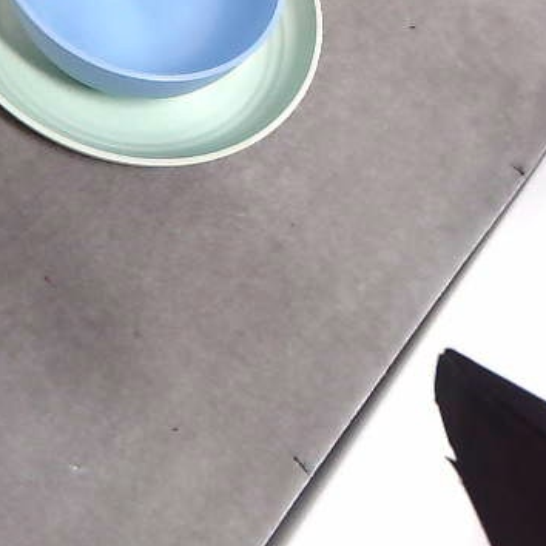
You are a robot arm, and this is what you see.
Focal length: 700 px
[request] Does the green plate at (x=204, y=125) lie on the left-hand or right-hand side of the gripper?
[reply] Right, judging by the image.
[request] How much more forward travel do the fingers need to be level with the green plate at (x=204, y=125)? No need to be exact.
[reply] Close to 24 centimeters.
